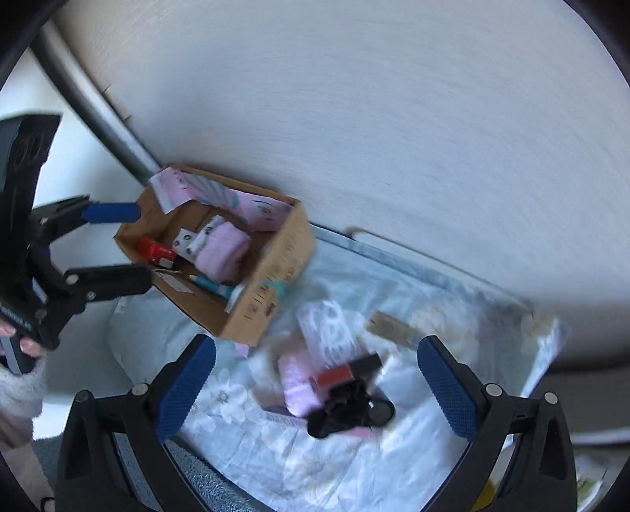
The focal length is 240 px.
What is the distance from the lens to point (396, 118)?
132mm

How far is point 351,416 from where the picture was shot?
0.205 m

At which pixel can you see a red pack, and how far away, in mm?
(156, 250), 316 mm

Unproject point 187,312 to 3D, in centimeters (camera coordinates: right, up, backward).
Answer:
(-13.0, -4.7, -21.9)

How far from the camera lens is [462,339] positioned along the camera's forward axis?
246 mm

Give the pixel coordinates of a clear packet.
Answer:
(326, 326)

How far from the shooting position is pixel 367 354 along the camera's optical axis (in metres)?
0.266

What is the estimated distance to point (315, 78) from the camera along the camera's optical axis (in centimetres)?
12.9

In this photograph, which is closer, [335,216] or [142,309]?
[335,216]

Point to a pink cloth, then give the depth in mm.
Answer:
(295, 377), 234 mm

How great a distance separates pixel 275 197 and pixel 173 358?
0.286m

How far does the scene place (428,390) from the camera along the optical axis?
0.763ft

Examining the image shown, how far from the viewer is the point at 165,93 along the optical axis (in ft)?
0.646

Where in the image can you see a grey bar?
(98, 114)

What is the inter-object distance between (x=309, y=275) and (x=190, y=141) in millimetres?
265

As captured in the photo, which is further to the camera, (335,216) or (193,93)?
(335,216)

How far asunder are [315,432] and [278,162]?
0.291 meters

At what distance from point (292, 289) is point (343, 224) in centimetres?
10.8

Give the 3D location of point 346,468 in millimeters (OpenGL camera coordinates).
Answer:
(38, -242, -211)

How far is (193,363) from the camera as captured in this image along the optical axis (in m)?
0.080
